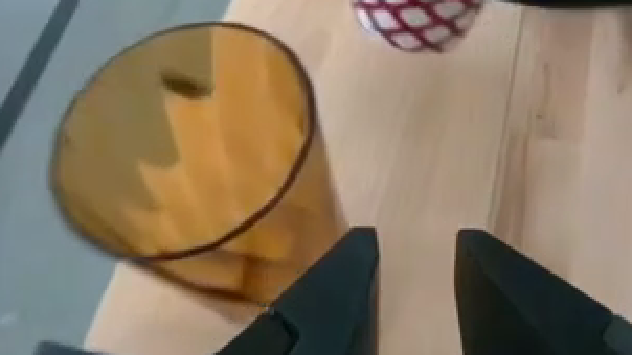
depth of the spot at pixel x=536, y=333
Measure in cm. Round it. 7cm
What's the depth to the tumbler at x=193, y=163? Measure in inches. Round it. 10in
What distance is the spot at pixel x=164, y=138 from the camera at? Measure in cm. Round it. 26cm
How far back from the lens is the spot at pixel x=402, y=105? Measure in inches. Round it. 15in
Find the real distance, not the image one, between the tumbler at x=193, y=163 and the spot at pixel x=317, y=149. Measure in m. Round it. 0.07m
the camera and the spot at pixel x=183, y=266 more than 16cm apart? yes
